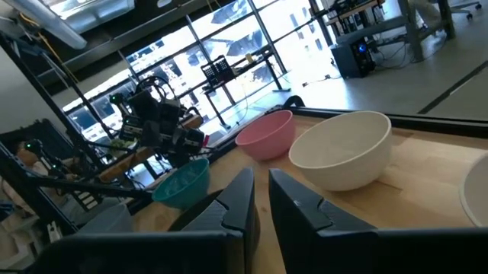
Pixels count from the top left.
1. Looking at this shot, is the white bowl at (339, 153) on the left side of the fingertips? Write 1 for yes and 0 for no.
0
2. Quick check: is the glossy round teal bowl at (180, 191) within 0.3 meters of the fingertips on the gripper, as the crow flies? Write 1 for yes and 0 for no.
0
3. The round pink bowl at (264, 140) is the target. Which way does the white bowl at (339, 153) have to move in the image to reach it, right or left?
left
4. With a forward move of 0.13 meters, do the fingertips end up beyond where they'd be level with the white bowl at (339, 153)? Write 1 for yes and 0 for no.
0
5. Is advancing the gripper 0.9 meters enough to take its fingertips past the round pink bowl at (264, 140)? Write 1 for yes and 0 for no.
1
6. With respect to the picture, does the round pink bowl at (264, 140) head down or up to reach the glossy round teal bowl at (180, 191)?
down
